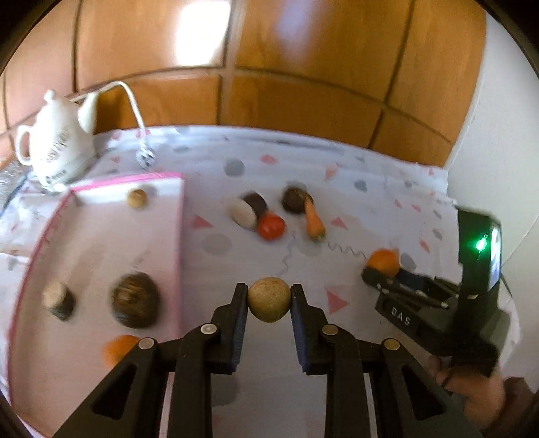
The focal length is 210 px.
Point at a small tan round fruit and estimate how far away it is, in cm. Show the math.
Position in the image: (268, 297)
Edges: (247, 300), (290, 300)
Size in pixels = 290 - 247 = 43 px
Physical size ≈ 2.2 cm
Depth = focal length * physical size / size in pixels = 210 * 2.2 / 43 = 10.7 cm
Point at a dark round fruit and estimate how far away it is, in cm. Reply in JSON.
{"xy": [135, 297], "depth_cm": 12.4}
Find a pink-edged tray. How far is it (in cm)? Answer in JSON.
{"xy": [94, 241], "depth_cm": 17.6}
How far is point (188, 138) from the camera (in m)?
0.37
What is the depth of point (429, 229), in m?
0.32
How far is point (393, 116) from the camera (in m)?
0.41
